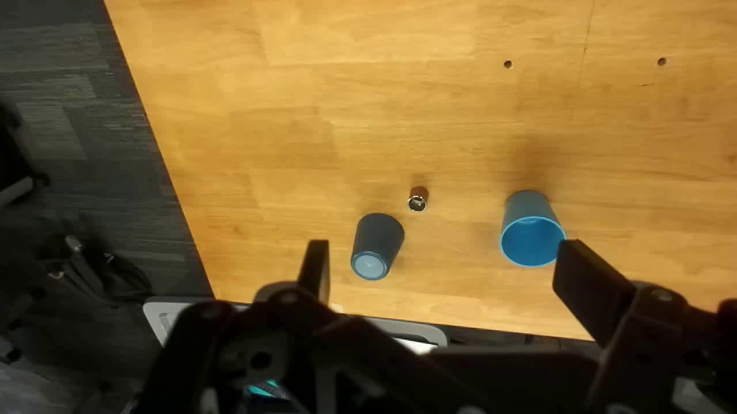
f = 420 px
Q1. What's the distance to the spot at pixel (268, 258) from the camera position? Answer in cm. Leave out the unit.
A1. 76.3

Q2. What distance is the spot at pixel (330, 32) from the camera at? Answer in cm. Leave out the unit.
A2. 52.2

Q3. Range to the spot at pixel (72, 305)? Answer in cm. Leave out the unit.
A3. 235.2

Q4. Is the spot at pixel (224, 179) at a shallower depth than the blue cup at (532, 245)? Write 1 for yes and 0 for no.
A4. 0

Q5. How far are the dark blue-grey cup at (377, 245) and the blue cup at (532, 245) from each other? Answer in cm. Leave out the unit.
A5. 20.3

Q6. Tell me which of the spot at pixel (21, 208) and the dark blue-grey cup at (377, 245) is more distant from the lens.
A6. spot at pixel (21, 208)

